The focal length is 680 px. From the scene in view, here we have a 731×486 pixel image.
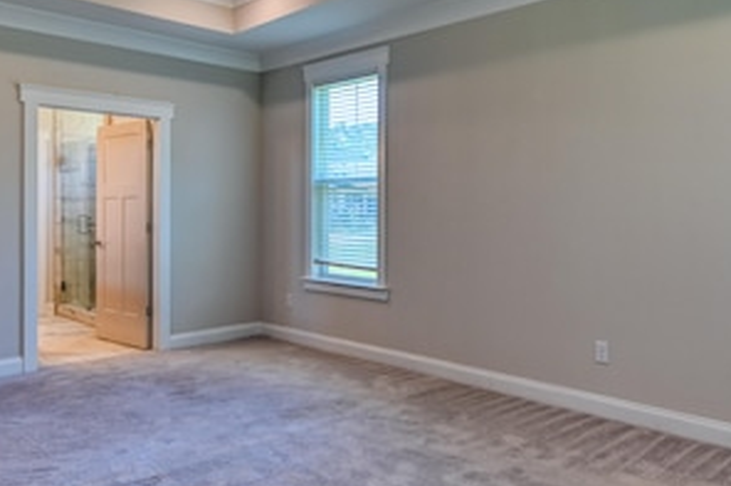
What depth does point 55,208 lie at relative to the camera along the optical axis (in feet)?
27.9

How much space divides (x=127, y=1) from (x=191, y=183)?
166 cm

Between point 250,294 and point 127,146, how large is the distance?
1.72 m

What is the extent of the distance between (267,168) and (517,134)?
2908 mm

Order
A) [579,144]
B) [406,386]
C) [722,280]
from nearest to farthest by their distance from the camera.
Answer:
[722,280]
[579,144]
[406,386]

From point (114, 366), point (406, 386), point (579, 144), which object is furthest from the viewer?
point (114, 366)

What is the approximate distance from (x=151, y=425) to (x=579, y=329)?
99.1 inches

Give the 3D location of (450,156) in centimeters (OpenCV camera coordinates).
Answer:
(62, -62, 475)

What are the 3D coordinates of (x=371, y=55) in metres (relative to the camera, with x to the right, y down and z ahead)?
(0.07, -1.48, 5.31)

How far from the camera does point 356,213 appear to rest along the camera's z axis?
564cm

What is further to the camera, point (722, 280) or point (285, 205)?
point (285, 205)

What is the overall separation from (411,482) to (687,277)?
1.78m

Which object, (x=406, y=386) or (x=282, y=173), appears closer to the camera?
(x=406, y=386)

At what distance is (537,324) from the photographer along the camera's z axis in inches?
167

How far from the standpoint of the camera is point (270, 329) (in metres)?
6.55

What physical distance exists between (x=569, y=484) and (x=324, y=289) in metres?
3.25

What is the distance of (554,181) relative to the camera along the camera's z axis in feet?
13.4

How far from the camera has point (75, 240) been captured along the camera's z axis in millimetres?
8204

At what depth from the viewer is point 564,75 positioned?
4010 millimetres

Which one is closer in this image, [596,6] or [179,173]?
[596,6]

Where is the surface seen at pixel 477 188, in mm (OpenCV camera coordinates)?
(786, -377, 4574)

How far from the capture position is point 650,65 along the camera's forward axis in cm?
357

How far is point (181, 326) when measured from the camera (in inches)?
244
